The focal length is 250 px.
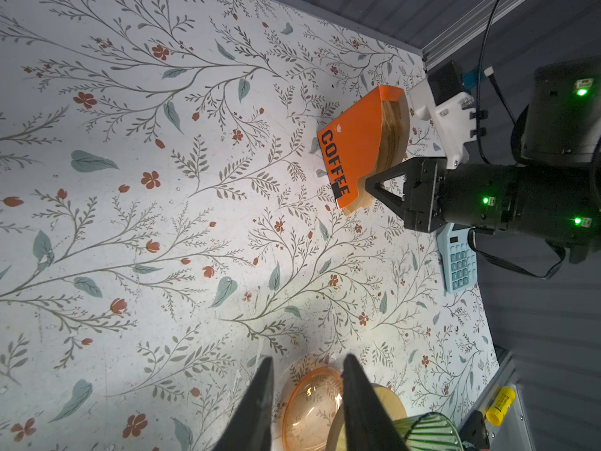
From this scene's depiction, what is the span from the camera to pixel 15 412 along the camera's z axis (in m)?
0.183

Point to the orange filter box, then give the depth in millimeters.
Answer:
(355,144), 324 millimeters

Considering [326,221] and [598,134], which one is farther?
[326,221]

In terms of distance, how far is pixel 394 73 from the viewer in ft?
1.706

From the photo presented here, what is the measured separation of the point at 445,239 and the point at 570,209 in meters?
0.318

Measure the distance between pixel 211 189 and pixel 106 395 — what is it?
0.189 m

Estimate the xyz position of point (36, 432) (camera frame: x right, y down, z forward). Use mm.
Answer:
(-189, 138, 187)

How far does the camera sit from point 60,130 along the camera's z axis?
0.724 ft

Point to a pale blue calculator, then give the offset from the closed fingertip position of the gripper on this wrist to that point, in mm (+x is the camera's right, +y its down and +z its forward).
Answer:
(458, 262), offset (318, 19, 408)

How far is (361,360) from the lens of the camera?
14.02 inches

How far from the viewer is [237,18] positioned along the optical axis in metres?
0.334

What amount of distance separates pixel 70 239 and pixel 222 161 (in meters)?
0.150

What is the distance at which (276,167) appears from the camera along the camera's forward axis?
1.084 feet

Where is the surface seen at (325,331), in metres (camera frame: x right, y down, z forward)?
(0.033, 0.130, 0.331)

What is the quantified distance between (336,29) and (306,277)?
15.85 inches

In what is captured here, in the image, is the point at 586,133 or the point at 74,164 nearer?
the point at 586,133

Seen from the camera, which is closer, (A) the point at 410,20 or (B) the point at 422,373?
(B) the point at 422,373

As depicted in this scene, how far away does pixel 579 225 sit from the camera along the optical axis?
181 mm

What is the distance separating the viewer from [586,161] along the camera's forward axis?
0.544ft
